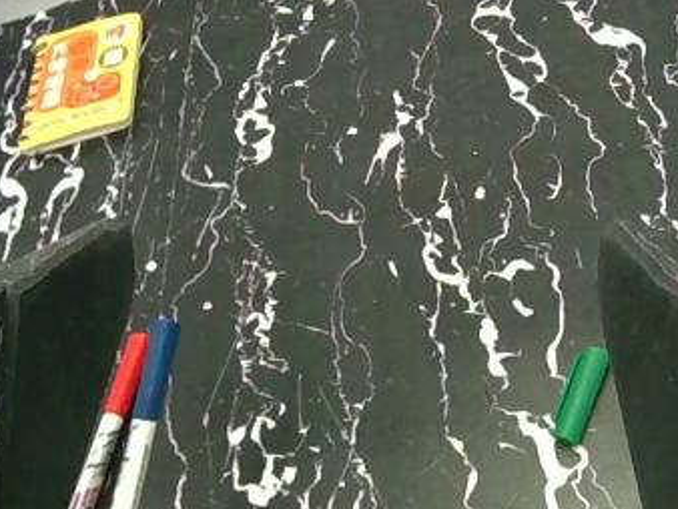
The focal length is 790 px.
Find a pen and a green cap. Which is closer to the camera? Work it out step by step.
Pen: pixel (161, 349), depth ≈ 40.5 cm
Green cap: pixel (590, 369), depth ≈ 33.3 cm
Depths: 33.3 < 40.5
Closer: green cap
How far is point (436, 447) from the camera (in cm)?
34.2
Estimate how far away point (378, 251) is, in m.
0.406
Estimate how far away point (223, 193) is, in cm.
45.7
